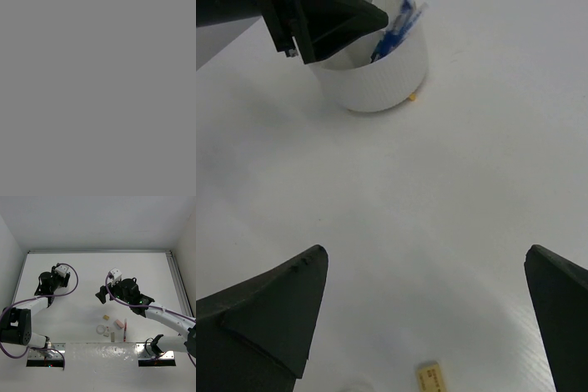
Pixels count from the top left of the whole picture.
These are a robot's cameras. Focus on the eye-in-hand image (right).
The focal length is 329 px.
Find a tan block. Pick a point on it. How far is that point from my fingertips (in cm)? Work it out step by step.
Where the fingertips would meet: pixel (425, 254), depth ~ 14.9 cm
Tan block: pixel (430, 385), depth ~ 29.9 cm
Ahead = object depth - fingertip depth = 29.9 - 14.9 = 15.0 cm
Right of the fingertips ~ 0.2 cm
Down from the fingertips ~ 14.4 cm
Total distance = sqrt(ahead**2 + right**2 + down**2) = sqrt(15.0**2 + 0.2**2 + 14.4**2) = 20.8 cm
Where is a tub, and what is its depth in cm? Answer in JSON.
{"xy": [372, 79], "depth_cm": 37.1}
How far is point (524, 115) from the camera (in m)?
0.40
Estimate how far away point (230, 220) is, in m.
0.42
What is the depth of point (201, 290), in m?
0.39
